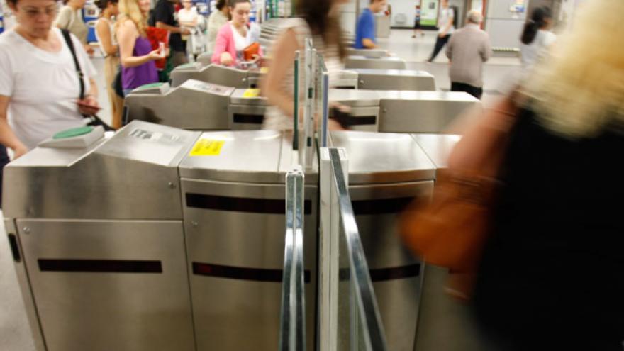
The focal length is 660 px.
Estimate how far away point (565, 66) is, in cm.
147.3
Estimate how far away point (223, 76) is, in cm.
482.4
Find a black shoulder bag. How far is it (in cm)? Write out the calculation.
Location: (81, 81)
Edges: (63, 29), (104, 130)
Span in the image = √((104 − 63)² + (130 − 29)²) = 109 px
True span ≈ 50.5 cm
Depth = focal length × true span ÷ span in the image = 660 × 50.5 ÷ 109 = 305.8 cm
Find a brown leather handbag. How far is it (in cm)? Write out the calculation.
Location: (461, 200)
Edges: (437, 265), (510, 96)
Span in the image = √((510 − 437)² + (265 − 96)²) = 184 px
True span ≈ 45.2 cm
Depth = focal length × true span ÷ span in the image = 660 × 45.2 ÷ 184 = 162.1 cm
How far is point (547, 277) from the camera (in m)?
1.58
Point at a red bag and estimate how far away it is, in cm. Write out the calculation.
Location: (156, 41)
Edges: (155, 27), (162, 69)
Span in the image = √((162 − 155)² + (69 − 27)²) = 43 px
True span ≈ 29.6 cm
Depth = focal length × true span ÷ span in the image = 660 × 29.6 ÷ 43 = 454.3 cm
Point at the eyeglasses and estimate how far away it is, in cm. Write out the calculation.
Location: (40, 11)
Edges: (20, 10), (56, 10)
Span in the image = 56 − 20 = 36 px
True span ≈ 14.7 cm
Depth = focal length × true span ÷ span in the image = 660 × 14.7 ÷ 36 = 269.5 cm
